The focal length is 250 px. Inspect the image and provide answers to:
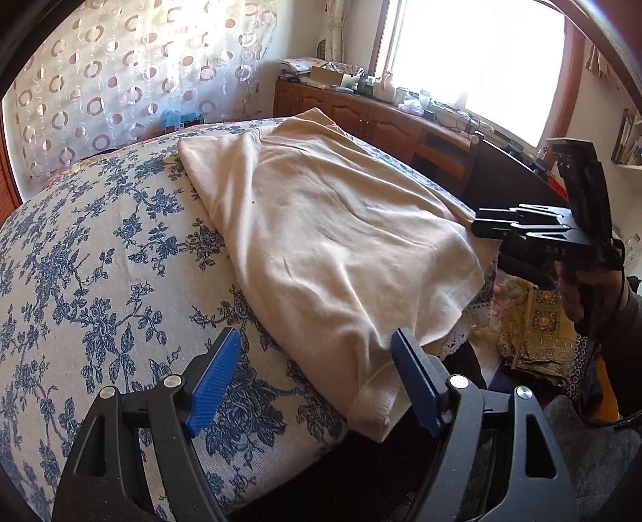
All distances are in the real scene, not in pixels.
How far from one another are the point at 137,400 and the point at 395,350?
107 mm

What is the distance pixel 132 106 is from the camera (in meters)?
1.129

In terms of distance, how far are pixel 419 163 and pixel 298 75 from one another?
1262 mm

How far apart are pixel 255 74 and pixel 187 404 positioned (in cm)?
230.6

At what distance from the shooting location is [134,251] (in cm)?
16.1

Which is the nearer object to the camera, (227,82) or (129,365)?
(129,365)

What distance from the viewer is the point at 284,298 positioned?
13.6 cm

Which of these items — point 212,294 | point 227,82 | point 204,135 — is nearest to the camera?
point 212,294

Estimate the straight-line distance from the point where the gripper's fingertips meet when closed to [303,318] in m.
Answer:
0.011

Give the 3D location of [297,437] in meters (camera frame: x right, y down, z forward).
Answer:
(-0.009, 0.085, 0.104)

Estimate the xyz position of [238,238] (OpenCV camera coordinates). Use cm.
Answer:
(-5.3, -2.2, 16.6)

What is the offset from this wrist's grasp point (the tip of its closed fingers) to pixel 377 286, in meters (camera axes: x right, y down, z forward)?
(0.038, -0.025, 0.016)

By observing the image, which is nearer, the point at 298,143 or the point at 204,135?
the point at 298,143

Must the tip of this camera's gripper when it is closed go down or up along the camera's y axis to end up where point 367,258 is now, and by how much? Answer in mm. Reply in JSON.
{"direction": "up", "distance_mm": 42}

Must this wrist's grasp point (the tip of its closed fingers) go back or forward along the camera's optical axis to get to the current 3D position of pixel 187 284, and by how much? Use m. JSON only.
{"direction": "forward", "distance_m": 0.023}

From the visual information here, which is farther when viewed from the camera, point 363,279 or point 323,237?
point 323,237

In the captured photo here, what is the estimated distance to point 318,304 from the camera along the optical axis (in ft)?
0.429

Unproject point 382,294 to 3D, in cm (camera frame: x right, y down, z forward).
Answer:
(3.9, 1.4, 14.3)

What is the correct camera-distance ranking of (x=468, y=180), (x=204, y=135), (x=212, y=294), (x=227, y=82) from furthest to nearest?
(x=227, y=82), (x=468, y=180), (x=204, y=135), (x=212, y=294)

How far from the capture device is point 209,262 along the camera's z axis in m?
0.170

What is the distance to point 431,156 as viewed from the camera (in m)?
1.132

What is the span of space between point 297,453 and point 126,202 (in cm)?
27.0

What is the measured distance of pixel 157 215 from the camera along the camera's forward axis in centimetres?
19.4

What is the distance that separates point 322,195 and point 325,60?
7.314ft

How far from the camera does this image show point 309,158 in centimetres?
23.8

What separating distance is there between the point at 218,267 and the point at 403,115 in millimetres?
1422

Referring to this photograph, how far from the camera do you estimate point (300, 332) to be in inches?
5.00
